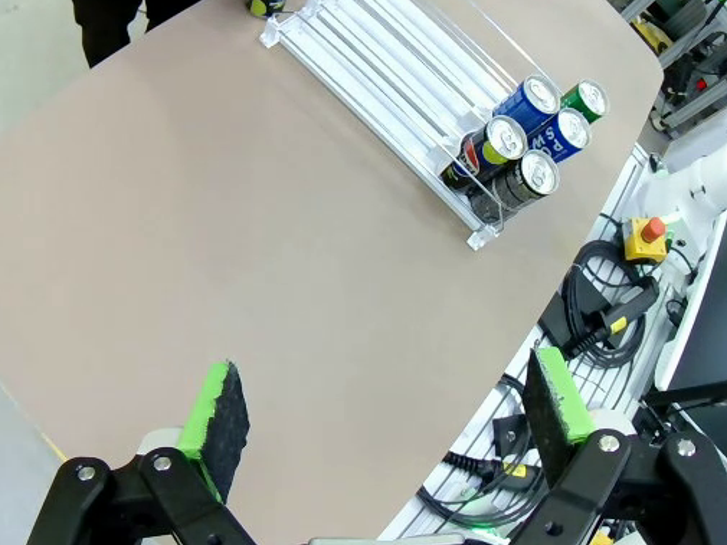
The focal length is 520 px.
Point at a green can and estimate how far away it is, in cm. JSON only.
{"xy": [586, 98], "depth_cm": 58.1}
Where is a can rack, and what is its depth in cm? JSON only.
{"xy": [423, 84], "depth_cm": 67.9}
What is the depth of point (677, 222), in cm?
87.5
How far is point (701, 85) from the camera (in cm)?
208.7
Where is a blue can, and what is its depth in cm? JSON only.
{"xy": [533, 102], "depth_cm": 54.5}
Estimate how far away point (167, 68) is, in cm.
57.4
